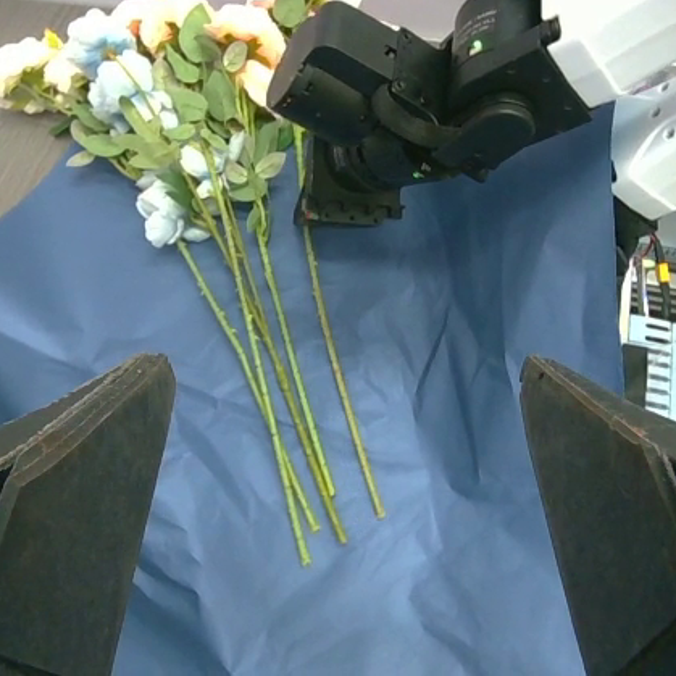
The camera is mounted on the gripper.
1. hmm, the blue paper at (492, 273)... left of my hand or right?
right
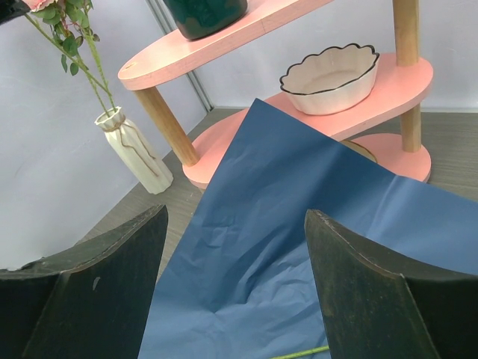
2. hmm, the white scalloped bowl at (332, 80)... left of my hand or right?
right
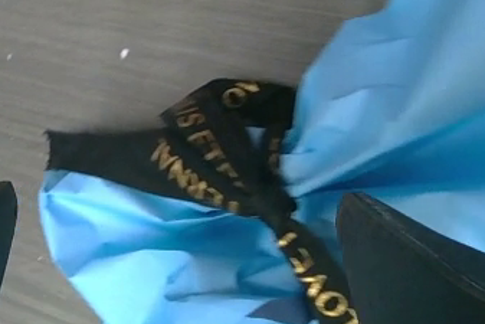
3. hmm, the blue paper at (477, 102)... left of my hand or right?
right
